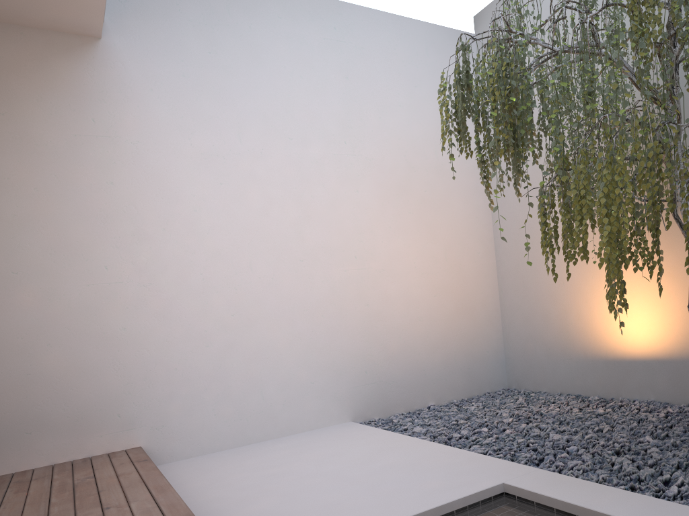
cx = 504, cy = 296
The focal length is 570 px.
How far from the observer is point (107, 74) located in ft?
11.1

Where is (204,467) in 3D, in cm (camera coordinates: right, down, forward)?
(-169, 98, 324)

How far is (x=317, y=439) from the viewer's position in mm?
3690

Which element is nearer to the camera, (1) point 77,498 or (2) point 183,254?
(1) point 77,498

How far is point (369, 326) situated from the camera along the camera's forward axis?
432 centimetres

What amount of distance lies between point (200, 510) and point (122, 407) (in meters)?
1.31

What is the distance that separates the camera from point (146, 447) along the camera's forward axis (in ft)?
11.1

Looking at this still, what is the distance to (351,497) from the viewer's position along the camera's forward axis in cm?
241

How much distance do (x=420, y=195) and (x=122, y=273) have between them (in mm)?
2151

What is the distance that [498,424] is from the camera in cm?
365

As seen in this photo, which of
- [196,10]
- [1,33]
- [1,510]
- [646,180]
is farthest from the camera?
[196,10]

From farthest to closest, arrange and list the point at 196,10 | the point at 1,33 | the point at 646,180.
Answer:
the point at 196,10
the point at 1,33
the point at 646,180

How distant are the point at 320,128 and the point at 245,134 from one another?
1.75 feet

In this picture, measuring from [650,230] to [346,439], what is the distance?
2.41m

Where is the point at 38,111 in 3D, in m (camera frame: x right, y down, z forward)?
(-2.64, -1.04, 3.19)

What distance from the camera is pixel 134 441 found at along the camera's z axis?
11.0 feet

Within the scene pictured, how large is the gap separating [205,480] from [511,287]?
2.76 meters

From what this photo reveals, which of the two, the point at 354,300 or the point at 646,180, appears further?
the point at 354,300

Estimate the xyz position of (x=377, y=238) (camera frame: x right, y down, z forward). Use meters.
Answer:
(-0.99, -0.45, 4.41)

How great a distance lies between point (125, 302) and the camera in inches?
133

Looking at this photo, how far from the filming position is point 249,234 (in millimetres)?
3830

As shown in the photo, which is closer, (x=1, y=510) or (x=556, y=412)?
(x=1, y=510)

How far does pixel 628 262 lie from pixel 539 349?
107 inches
